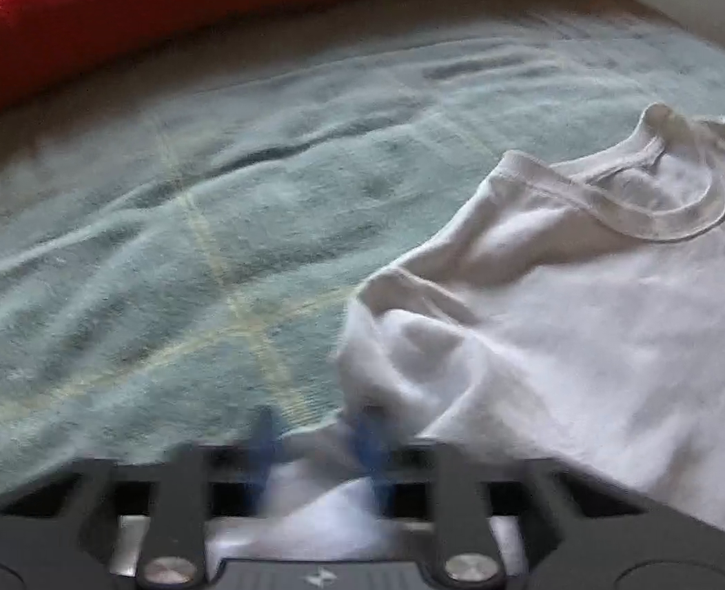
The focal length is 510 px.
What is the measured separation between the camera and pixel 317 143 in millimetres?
277

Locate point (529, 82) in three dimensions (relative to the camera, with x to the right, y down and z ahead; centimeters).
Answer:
(12.5, -15.4, 34.0)

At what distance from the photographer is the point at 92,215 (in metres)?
0.237

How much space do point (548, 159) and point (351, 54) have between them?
17.5cm

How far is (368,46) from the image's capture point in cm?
36.7

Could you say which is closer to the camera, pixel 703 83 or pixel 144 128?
pixel 144 128

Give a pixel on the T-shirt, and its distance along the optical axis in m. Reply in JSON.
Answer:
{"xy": [600, 316], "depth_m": 0.193}

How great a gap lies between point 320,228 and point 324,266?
0.025 metres

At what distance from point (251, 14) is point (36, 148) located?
0.712 feet

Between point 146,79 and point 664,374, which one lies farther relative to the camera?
point 146,79

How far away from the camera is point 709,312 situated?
0.638ft

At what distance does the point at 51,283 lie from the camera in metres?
0.207

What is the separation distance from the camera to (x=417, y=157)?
271mm

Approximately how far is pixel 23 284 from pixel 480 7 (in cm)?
47.5

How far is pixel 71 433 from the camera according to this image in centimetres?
16.1

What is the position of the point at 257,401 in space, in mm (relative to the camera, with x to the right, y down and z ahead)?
(-36, 37, 173)

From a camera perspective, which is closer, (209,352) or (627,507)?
(627,507)

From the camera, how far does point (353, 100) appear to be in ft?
1.020
